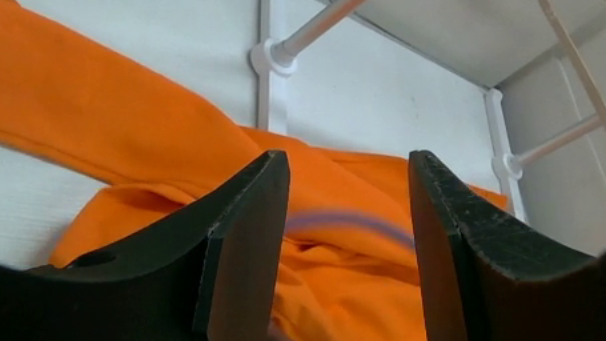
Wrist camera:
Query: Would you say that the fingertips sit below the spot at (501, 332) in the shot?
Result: no
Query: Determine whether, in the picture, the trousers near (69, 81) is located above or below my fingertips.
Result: above
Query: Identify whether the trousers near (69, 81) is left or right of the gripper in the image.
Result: left
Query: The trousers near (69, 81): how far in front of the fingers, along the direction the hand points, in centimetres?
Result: 23.3 centimetres
